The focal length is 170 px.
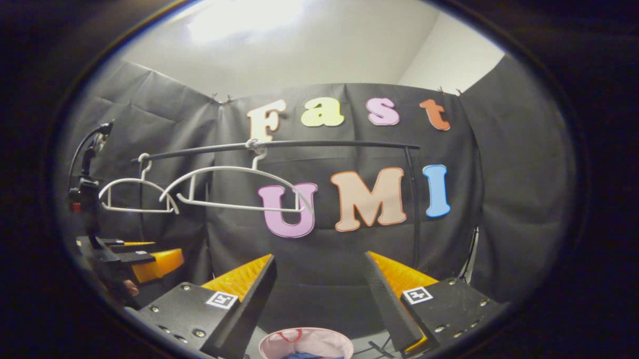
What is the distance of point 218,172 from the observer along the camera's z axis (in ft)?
2.627

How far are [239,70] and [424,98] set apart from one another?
162.8cm

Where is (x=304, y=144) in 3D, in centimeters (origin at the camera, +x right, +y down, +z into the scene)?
(-3.8, -10.1, 41.9)

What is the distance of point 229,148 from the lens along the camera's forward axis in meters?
0.374

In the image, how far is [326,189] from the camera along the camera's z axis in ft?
2.498

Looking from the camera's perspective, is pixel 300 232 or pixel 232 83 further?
pixel 232 83

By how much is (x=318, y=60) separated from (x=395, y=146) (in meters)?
1.501

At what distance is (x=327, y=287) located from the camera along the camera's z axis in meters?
0.656

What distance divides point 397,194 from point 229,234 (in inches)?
33.94

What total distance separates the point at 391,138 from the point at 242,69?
153.3cm

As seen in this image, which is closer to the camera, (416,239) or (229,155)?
(416,239)

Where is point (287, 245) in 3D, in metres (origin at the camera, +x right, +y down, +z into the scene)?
(-0.149, 0.349, 0.720)

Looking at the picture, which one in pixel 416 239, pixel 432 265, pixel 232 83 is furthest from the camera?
pixel 232 83

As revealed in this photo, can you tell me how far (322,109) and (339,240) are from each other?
79.3cm

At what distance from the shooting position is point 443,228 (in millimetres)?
661

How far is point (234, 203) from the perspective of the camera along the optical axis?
0.764m

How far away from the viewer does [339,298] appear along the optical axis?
0.634 meters

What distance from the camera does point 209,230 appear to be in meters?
0.744

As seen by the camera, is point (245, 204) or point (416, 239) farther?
point (245, 204)

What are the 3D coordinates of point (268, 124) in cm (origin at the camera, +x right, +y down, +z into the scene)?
(-29.4, -36.3, 89.4)

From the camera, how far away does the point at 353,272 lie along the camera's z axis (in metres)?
0.667

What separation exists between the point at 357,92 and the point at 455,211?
988mm

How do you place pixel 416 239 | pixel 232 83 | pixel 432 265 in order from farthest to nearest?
pixel 232 83 → pixel 432 265 → pixel 416 239
